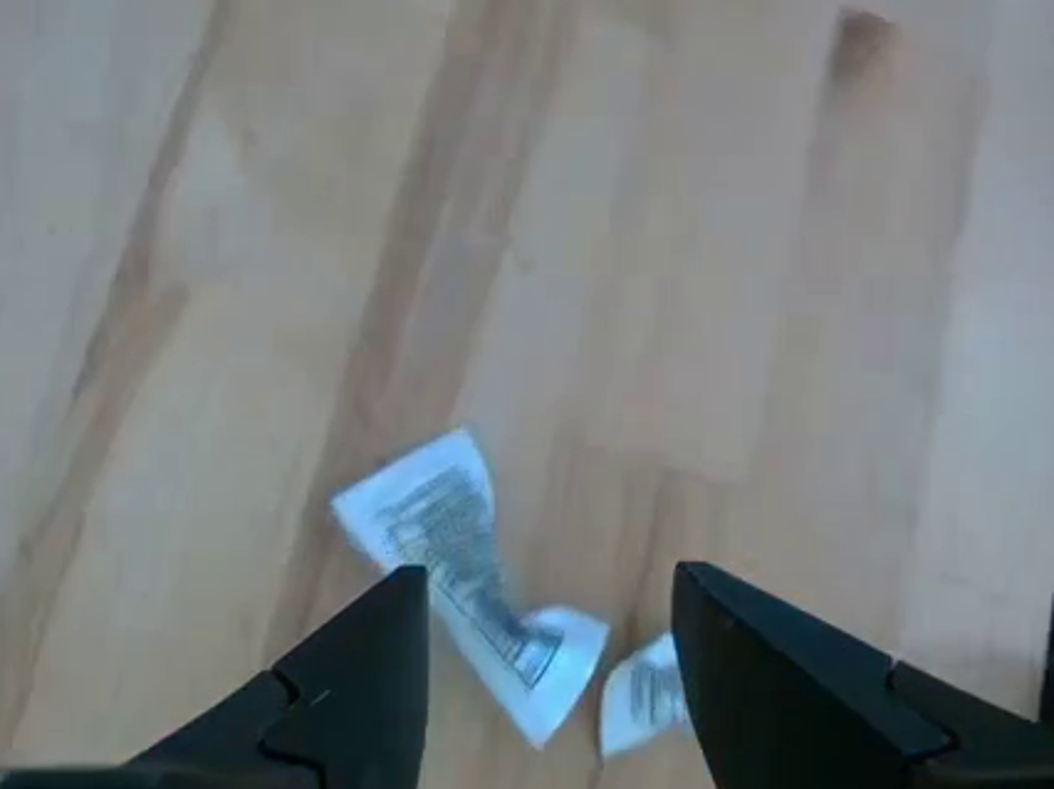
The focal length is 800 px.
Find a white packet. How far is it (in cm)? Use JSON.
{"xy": [411, 513], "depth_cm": 15.9}
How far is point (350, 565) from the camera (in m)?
0.159
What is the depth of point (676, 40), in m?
0.197
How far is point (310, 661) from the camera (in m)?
0.076
